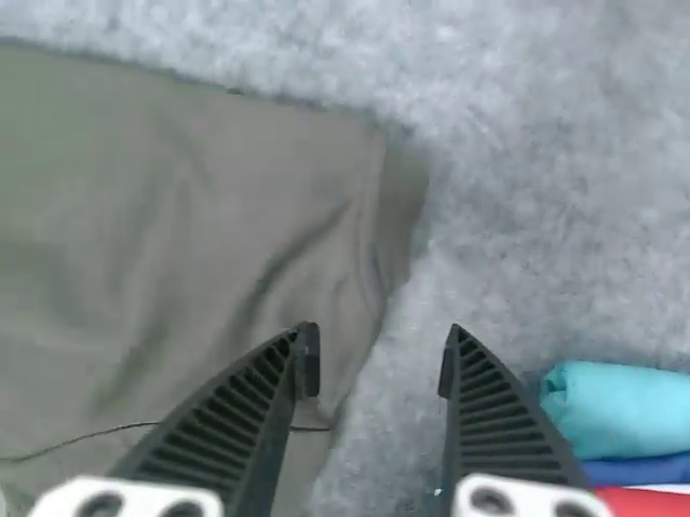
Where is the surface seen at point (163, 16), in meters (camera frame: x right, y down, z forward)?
(-0.070, -0.093, 0.190)

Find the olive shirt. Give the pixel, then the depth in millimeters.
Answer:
[162, 217], 202 millimeters

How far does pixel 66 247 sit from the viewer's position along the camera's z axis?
0.659 ft

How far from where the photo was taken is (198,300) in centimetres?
21.0

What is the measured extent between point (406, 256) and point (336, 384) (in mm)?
67

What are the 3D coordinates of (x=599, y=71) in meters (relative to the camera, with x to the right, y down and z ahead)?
(0.109, -0.080, 0.206)

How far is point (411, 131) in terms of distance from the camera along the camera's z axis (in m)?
0.204

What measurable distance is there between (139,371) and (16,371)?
5.0 cm

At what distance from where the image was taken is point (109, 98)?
193mm

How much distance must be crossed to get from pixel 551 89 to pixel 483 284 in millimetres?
88

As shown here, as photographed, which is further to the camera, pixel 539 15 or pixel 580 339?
pixel 580 339

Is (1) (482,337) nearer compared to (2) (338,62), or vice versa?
(2) (338,62)

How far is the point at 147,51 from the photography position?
191 mm

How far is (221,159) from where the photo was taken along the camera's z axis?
0.658 ft

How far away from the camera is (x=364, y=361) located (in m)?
0.220

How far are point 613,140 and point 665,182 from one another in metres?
0.033

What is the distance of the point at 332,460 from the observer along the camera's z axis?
0.228m
